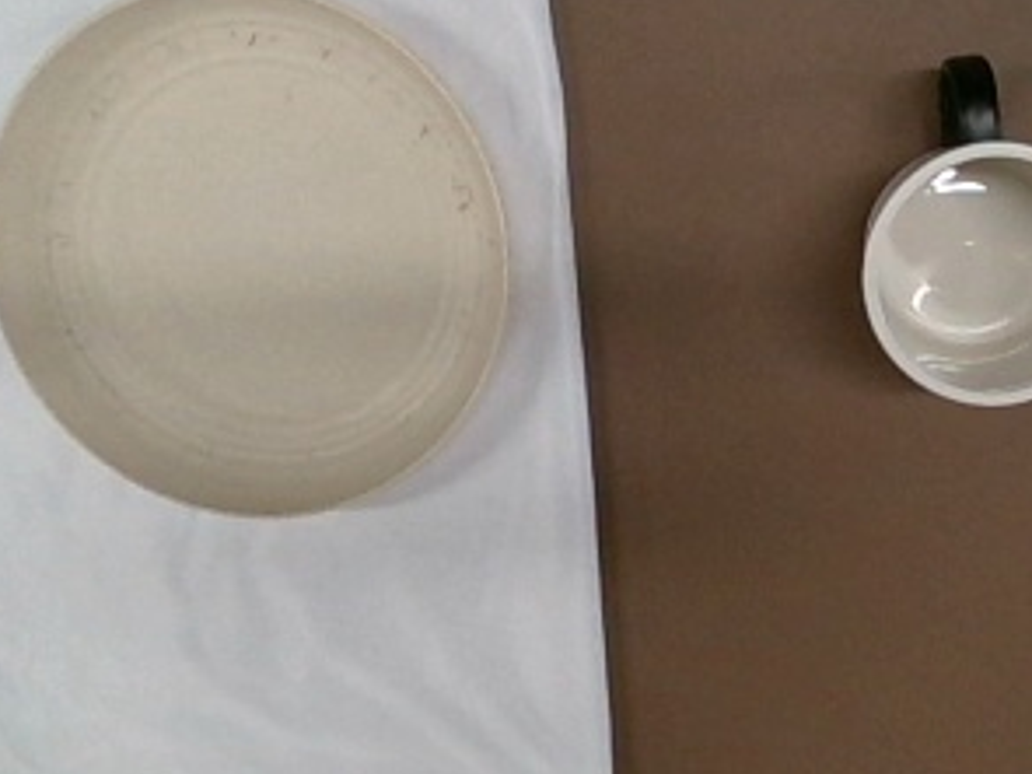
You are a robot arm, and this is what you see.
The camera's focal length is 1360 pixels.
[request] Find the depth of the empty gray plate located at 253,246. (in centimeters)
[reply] Looks like 57.8cm.
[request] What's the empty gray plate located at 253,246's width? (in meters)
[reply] About 0.221m, judging by the image.
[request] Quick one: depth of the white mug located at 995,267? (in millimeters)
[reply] Around 567mm.
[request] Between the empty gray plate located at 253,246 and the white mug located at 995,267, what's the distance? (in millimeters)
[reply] Around 315mm, point to point.
